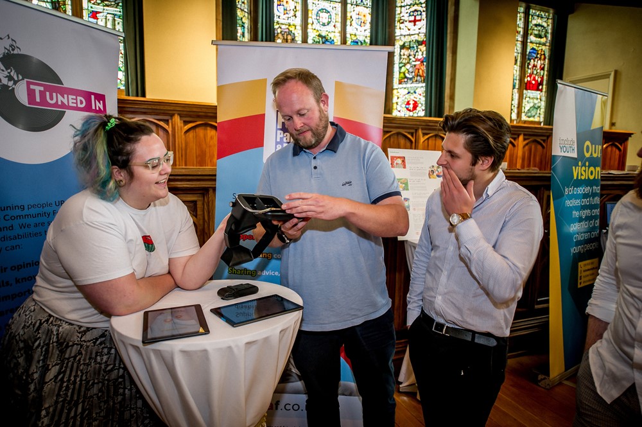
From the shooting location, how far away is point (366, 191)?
148 centimetres

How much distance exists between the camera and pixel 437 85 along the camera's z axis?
6.22m

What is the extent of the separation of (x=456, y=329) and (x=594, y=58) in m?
8.11

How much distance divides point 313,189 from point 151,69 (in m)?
4.30

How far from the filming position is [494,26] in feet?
18.1

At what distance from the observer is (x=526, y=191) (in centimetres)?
122

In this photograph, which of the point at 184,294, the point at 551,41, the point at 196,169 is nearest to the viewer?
the point at 184,294

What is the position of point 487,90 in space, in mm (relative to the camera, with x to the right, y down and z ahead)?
(2569, -1901, 5609)

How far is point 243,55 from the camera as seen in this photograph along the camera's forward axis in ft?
6.86

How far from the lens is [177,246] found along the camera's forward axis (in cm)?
140

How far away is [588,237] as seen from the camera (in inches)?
106

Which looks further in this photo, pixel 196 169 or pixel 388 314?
pixel 196 169

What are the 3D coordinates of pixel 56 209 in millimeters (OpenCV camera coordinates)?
(-1332, -23, 1830)

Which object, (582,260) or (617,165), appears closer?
(582,260)

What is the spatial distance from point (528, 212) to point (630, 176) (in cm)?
300

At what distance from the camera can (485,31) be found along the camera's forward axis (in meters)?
5.50

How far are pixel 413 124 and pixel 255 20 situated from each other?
307 centimetres

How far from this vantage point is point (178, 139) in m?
4.31

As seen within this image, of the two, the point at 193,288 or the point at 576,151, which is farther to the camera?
the point at 576,151

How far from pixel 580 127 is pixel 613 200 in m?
1.29

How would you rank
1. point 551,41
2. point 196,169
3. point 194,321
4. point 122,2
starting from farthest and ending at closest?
point 551,41 → point 122,2 → point 196,169 → point 194,321

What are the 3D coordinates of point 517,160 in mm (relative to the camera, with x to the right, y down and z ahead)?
(2978, -809, 5523)

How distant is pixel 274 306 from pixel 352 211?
0.42 metres
